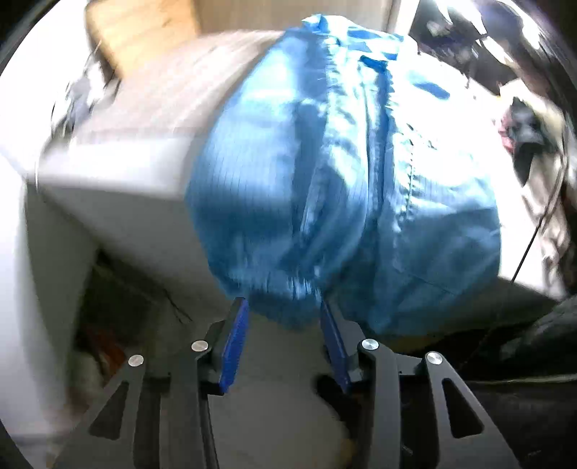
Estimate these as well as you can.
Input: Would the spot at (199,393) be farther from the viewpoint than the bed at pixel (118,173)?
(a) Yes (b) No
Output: b
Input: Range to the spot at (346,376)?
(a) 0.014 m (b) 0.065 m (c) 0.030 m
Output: b
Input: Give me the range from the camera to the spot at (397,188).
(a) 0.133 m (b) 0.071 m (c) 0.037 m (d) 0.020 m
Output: a
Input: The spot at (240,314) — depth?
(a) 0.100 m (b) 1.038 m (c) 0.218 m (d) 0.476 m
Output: a
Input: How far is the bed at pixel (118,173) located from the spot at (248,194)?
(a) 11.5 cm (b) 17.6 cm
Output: b
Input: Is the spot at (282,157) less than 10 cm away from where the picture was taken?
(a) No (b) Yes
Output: a
